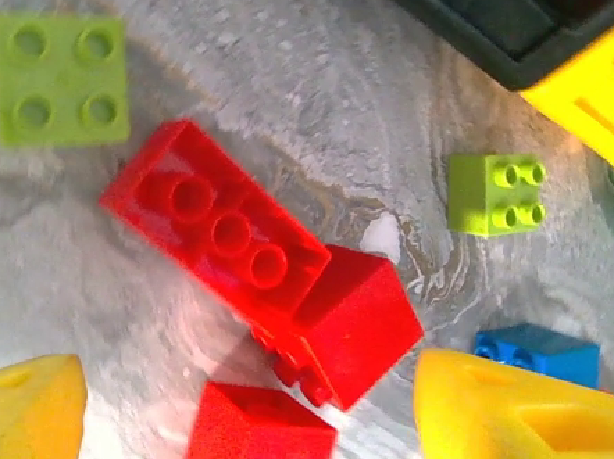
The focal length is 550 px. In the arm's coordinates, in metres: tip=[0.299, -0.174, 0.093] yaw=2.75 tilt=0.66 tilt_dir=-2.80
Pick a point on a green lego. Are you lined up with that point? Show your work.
Green lego: pixel (492, 189)
Going straight down, the gripper lands at: (113, 290)
Error right in the image ≈ 0.141 m
Error up in the image ≈ 0.028 m
Image right, in the arm's axes = (cos(yaw), sin(yaw)) = (cos(2.75), sin(2.75)) = (-0.924, 0.382)
Image up, in the arm's axes = (-sin(yaw), cos(yaw)) = (-0.382, -0.924)
Move = error right · image right + error up · image up = 0.141 · (-0.924, 0.382) + 0.028 · (-0.382, -0.924) = (-0.141, 0.028) m
Goal = tip + move = (0.299, -0.174) + (-0.141, 0.028) = (0.158, -0.146) m
Length of the move = √((-0.141)² + 0.028²) = 0.144 m
Lined up (within 0.02 m)? 0.144 ≥ 0.02, so no
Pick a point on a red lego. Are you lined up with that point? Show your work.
Red lego: pixel (257, 454)
Going straight down, the gripper lands at: (113, 290)
Error right in the image ≈ 0.031 m
Error up in the image ≈ -0.043 m
Image right, in the arm's axes = (cos(yaw), sin(yaw)) = (cos(2.75), sin(2.75)) = (-0.924, 0.382)
Image up, in the arm's axes = (-sin(yaw), cos(yaw)) = (-0.382, -0.924)
Move = error right · image right + error up · image up = 0.031 · (-0.924, 0.382) + (-0.043) · (-0.382, -0.924) = (-0.012, 0.052) m
Goal = tip + move = (0.299, -0.174) + (-0.012, 0.052) = (0.287, -0.122) m
Length of the move = √((-0.012)² + 0.052²) = 0.053 m
Lined up (within 0.02 m)? 0.053 ≥ 0.02, so no
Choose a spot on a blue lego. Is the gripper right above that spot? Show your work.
Blue lego: pixel (542, 350)
Going straight down, the gripper lands at: (113, 290)
Error right in the image ≈ 0.166 m
Error up in the image ≈ -0.038 m
Image right, in the arm's axes = (cos(yaw), sin(yaw)) = (cos(2.75), sin(2.75)) = (-0.924, 0.382)
Image up, in the arm's axes = (-sin(yaw), cos(yaw)) = (-0.382, -0.924)
Move = error right · image right + error up · image up = 0.166 · (-0.924, 0.382) + (-0.038) · (-0.382, -0.924) = (-0.139, 0.099) m
Goal = tip + move = (0.299, -0.174) + (-0.139, 0.099) = (0.160, -0.075) m
Length of the move = √((-0.139)² + 0.099²) = 0.171 m
Lined up (within 0.02 m)? 0.171 ≥ 0.02, so no
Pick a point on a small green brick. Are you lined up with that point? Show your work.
Small green brick: pixel (57, 65)
Going straight down, the gripper lands at: (113, 290)
Error right in the image ≈ -0.020 m
Error up in the image ≈ 0.062 m
Image right, in the arm's axes = (cos(yaw), sin(yaw)) = (cos(2.75), sin(2.75)) = (-0.924, 0.382)
Image up, in the arm's axes = (-sin(yaw), cos(yaw)) = (-0.382, -0.924)
Move = error right · image right + error up · image up = -0.020 · (-0.924, 0.382) + 0.062 · (-0.382, -0.924) = (-0.005, -0.065) m
Goal = tip + move = (0.299, -0.174) + (-0.005, -0.065) = (0.294, -0.239) m
Length of the move = √((-0.005)² + (-0.065)²) = 0.065 m
Lined up (within 0.02 m)? 0.065 ≥ 0.02, so no
